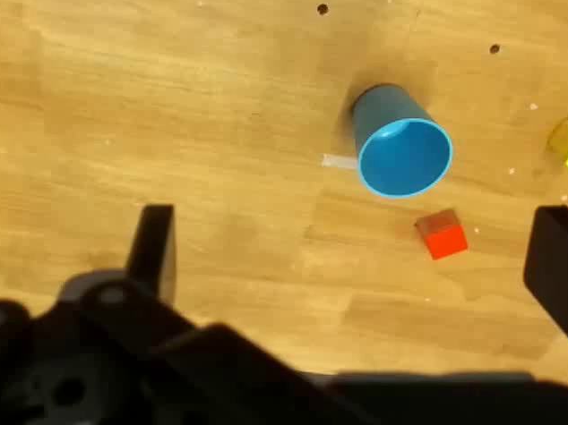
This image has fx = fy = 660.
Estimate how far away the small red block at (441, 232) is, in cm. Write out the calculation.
Real size ≈ 4.7 cm
Endpoints: (434, 213), (450, 255)
Size in the image = √((450 - 434)² + (255 - 213)²) = 45 px
Distance = focal length · real size / size in the image = 660 · 4.7 / 45 = 68.9 cm
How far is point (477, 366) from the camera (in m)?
0.83
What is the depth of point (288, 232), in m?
0.69
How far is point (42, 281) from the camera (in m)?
0.73
